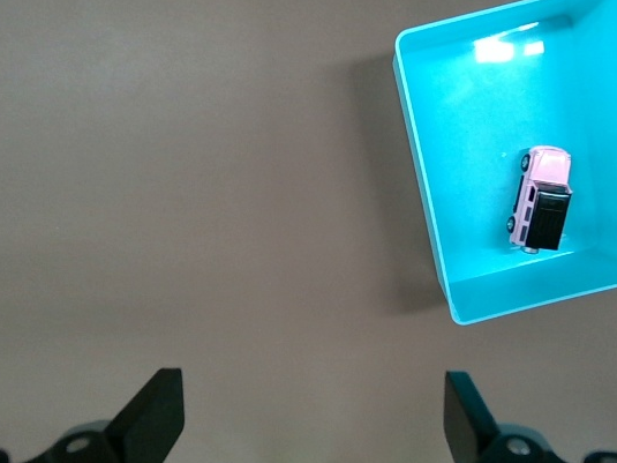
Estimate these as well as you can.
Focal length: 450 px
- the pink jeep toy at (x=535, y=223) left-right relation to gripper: right
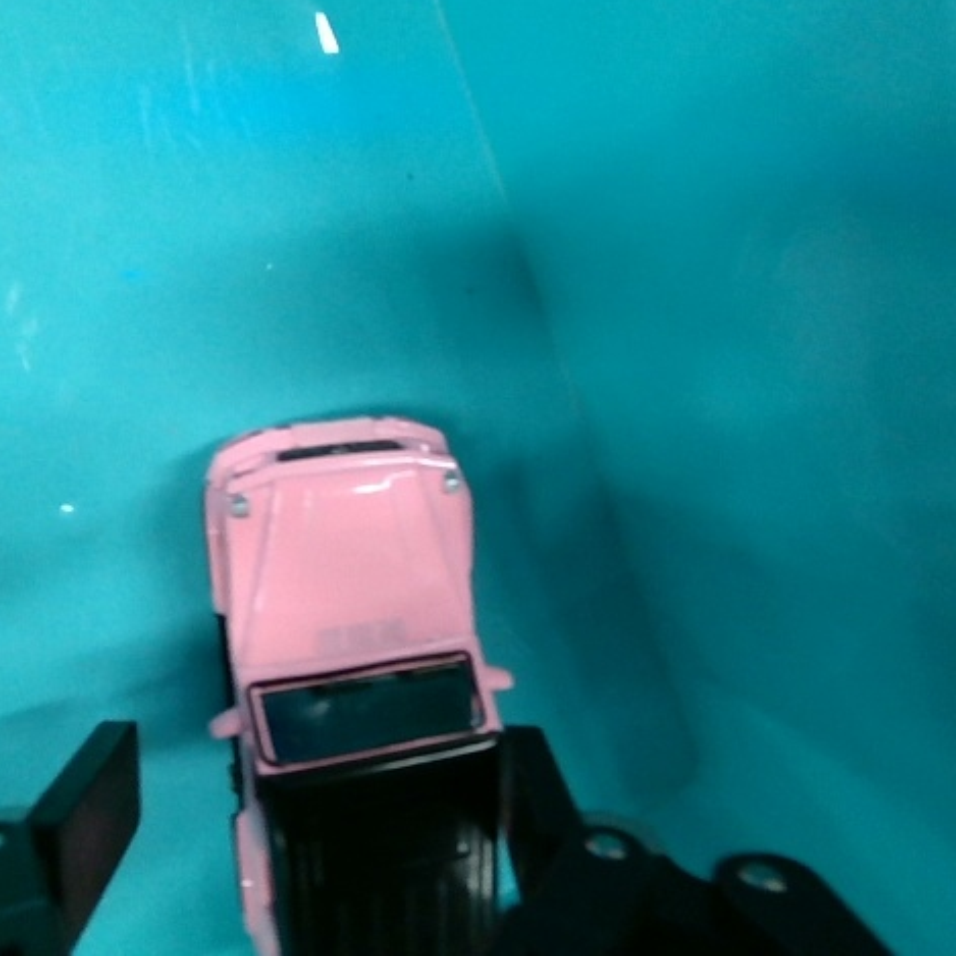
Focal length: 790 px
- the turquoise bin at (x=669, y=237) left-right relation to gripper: right
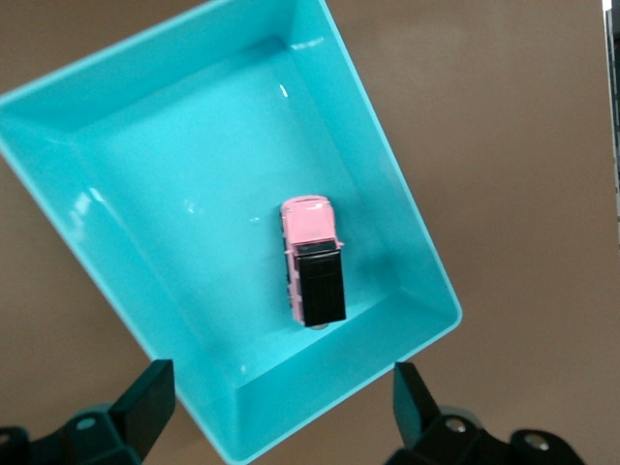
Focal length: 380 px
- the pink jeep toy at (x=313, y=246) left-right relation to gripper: right
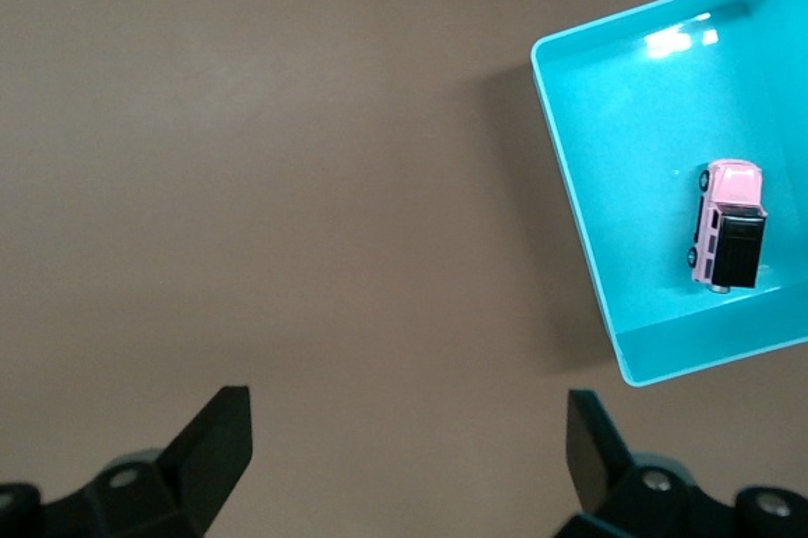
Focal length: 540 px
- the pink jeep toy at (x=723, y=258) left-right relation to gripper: right
